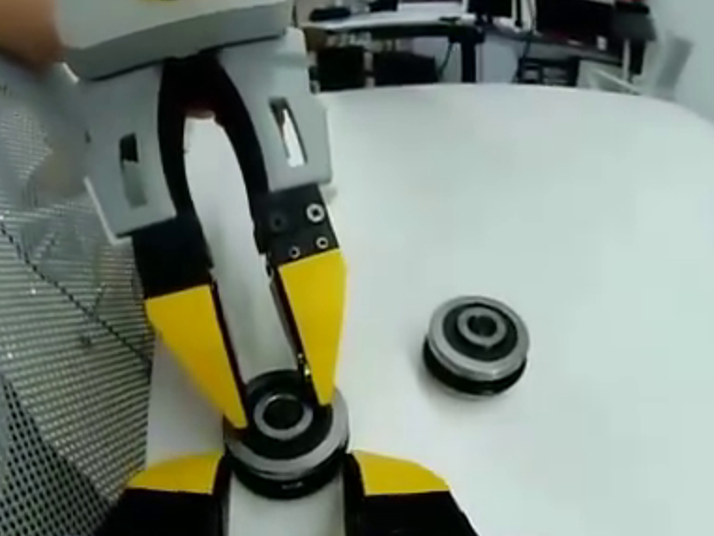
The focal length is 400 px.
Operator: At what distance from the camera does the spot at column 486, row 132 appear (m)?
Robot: About 0.392 m.
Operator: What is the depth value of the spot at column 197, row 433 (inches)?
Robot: About 5.2 in.
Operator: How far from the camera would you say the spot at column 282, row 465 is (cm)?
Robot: About 10.8 cm.
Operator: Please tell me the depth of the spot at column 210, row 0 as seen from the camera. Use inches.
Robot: About 3.4 in.
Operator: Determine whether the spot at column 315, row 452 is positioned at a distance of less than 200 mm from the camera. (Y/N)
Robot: Y.
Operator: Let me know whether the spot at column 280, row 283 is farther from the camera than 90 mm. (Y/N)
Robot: Y.
